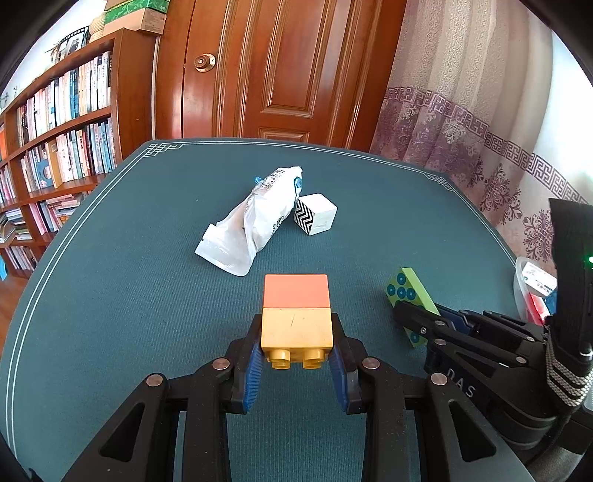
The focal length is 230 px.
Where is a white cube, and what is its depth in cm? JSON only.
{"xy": [317, 218], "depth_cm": 22.3}
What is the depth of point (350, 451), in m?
0.10
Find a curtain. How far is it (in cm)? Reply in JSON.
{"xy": [463, 111], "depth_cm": 36.6}
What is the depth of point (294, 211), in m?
0.26
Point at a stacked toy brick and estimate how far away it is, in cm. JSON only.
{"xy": [297, 315], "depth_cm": 10.1}
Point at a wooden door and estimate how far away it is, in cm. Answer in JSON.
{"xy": [282, 71], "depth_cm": 57.5}
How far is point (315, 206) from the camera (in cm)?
22.5
